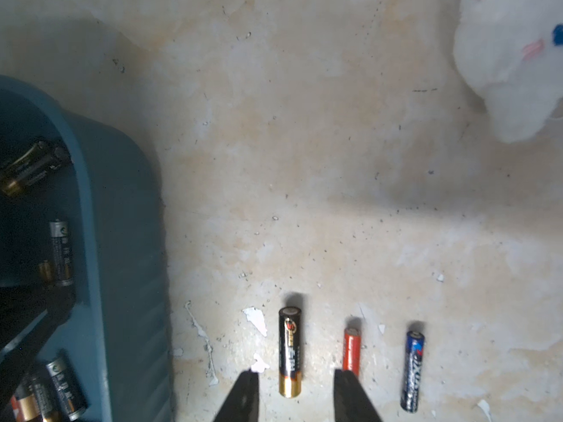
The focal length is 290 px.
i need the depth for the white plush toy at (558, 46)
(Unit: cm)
11.5 centimetres
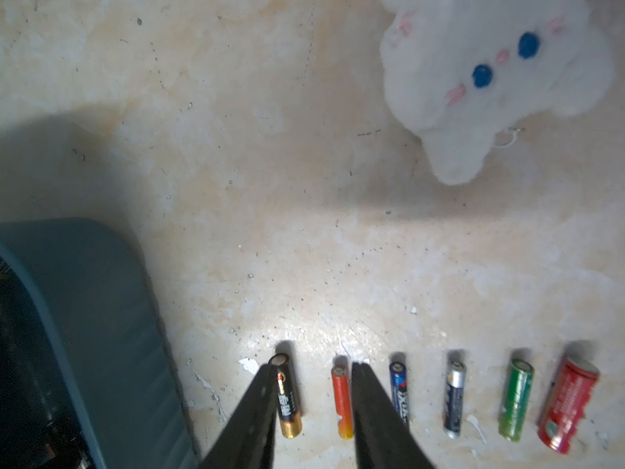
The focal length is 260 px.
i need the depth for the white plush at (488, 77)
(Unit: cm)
9.5 centimetres
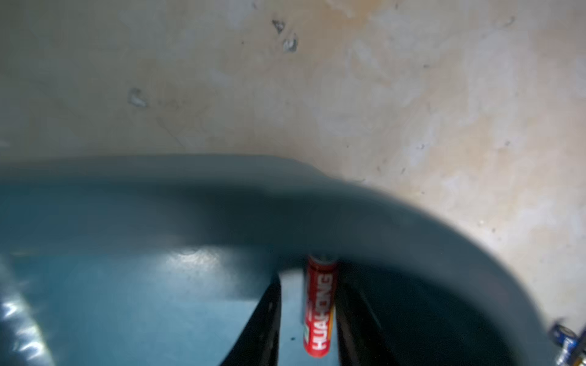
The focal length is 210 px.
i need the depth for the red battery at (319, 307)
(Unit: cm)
8.7 centimetres
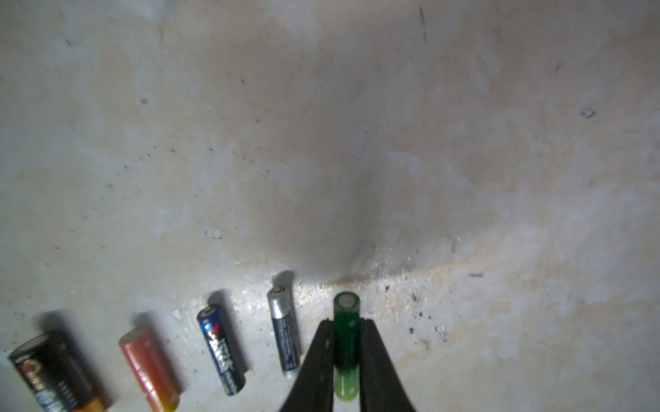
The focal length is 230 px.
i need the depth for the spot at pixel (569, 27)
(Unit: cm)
9.6 centimetres
